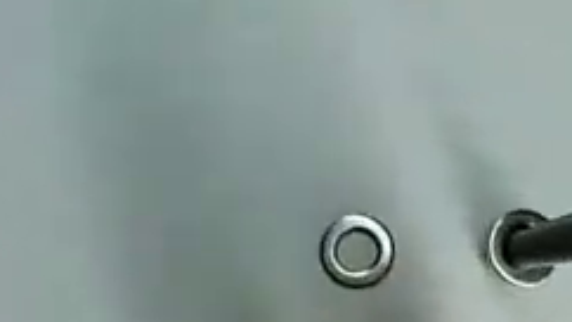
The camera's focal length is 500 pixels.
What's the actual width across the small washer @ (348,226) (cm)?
1.9 cm.
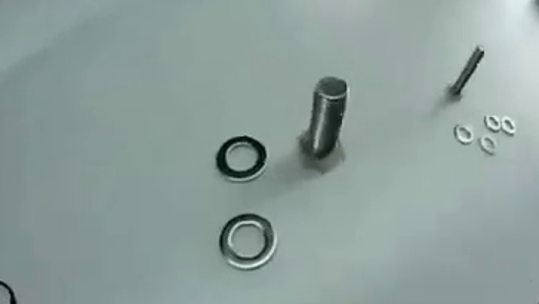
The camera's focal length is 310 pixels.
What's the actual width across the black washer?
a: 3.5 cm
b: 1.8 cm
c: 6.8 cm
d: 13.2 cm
a
